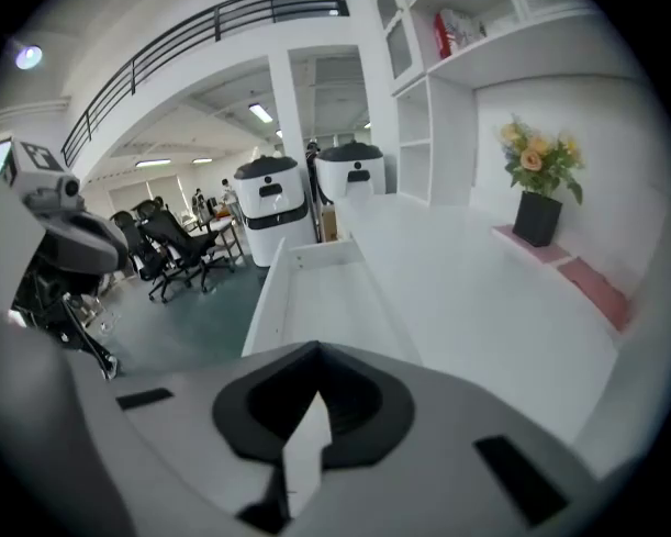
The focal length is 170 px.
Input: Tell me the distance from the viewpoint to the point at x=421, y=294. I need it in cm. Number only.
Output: 24.7
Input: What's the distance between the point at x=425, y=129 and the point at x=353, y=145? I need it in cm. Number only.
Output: 53.3
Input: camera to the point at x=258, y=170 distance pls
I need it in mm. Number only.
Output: 1008
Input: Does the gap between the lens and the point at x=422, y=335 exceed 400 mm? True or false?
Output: false
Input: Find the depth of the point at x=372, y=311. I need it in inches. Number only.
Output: 15.3
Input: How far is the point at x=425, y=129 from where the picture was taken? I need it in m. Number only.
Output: 0.661
